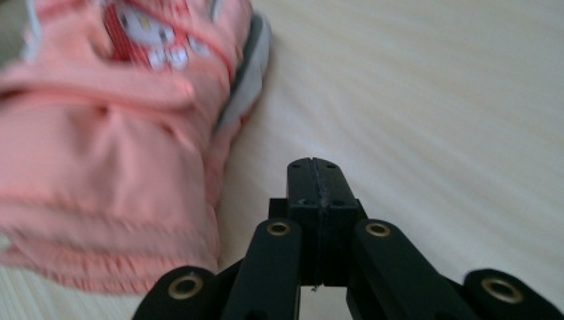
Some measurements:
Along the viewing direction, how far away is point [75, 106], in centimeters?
10.8 cm.
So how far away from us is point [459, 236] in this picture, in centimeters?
15.1 cm.
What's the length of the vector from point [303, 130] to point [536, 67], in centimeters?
16.2 cm.
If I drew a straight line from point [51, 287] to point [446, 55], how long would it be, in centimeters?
28.8 cm.
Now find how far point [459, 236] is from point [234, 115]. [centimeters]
14.5 cm.
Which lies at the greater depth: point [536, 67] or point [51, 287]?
Point [536, 67].
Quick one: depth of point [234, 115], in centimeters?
18.4 cm.
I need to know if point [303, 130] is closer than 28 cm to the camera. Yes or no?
Yes.
